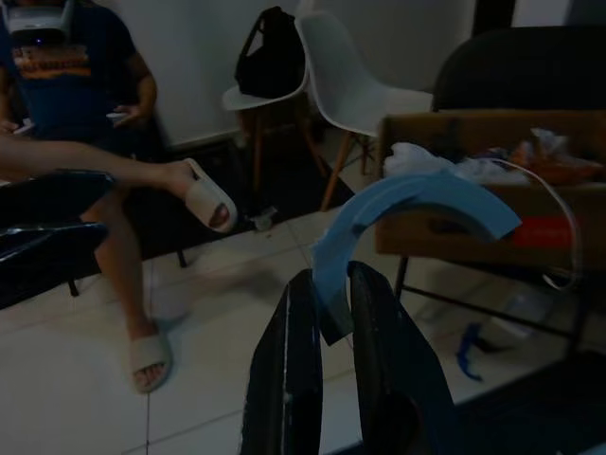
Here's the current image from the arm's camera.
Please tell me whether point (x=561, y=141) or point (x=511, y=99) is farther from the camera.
Point (x=511, y=99).
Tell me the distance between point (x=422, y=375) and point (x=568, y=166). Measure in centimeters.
Approximately 76.6 cm.
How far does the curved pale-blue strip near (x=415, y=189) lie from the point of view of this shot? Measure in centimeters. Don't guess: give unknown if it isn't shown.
Approximately 9.8 cm.
